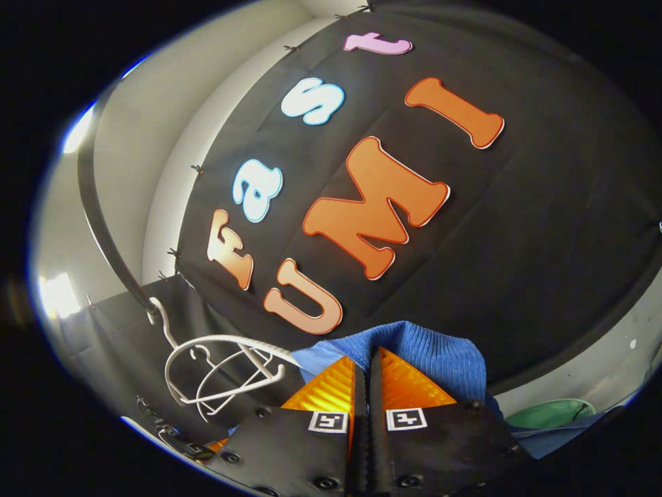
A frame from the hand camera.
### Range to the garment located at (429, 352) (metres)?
Its depth is about 0.12 metres.

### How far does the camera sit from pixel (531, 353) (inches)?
Around 20 inches.

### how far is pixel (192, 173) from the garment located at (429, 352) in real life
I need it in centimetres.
129 centimetres

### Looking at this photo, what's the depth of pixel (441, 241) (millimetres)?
Roughly 553 millimetres.

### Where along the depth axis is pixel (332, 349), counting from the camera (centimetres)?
Roughly 14 centimetres.

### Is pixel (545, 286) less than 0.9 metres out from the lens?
yep

